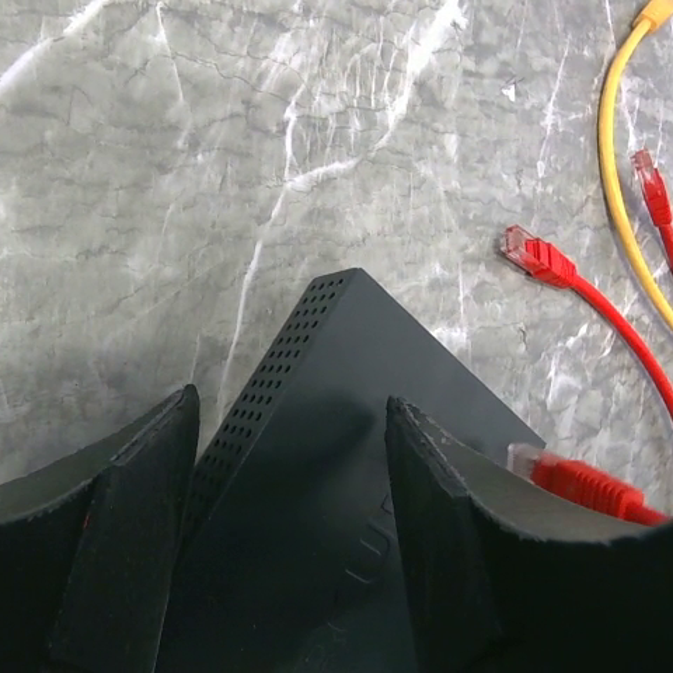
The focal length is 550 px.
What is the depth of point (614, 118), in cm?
27.2
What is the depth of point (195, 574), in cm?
12.8
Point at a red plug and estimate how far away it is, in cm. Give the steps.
Pixel: (655, 192)
Edges: (642, 151), (665, 226)
Span in pixels = sqrt((665 - 642)^2 + (226 - 151)^2) = 78 px
Real span: about 4.1 cm
Depth = focal length * real span / span in pixels = 550 * 4.1 / 78 = 28.9 cm
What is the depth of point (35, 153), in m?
0.136
